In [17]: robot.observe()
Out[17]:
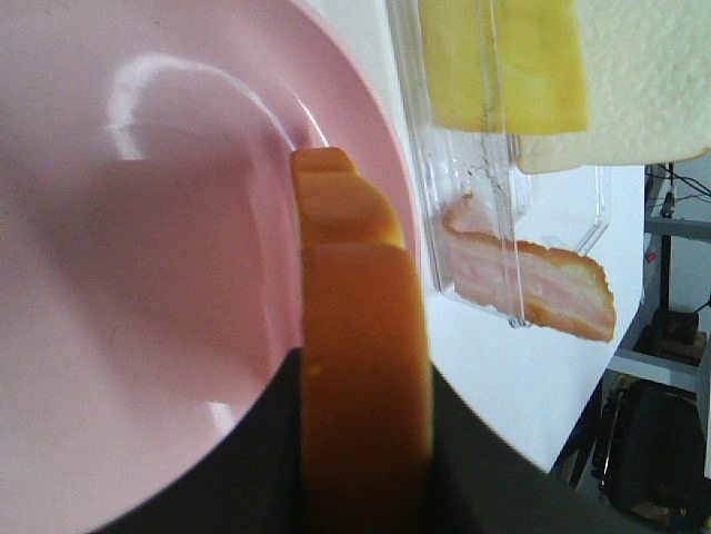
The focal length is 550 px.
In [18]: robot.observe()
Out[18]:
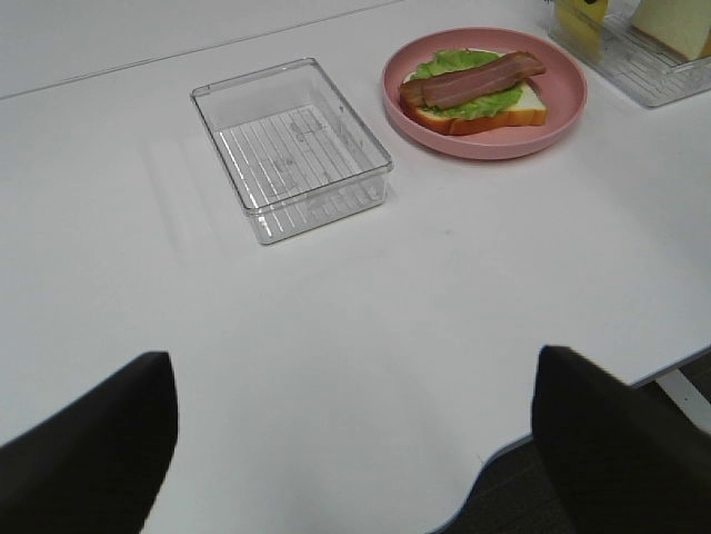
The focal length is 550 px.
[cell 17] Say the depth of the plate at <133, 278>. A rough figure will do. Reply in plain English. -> The scene depth at the plate at <133, 278> is 6 inches.
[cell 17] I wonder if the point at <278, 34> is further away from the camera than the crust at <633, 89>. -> no
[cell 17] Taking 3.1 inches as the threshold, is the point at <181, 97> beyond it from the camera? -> yes
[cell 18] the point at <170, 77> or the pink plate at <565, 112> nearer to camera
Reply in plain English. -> Between the point at <170, 77> and the pink plate at <565, 112>, the lens is nearest to the pink plate at <565, 112>.
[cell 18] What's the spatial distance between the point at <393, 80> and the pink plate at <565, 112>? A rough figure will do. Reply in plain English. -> A string stretched from the point at <393, 80> to the pink plate at <565, 112> would measure 7 inches.
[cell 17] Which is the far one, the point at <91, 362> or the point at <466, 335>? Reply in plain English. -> Comparing the point at <91, 362> with the point at <466, 335>, the object at greater depth is the point at <466, 335>.
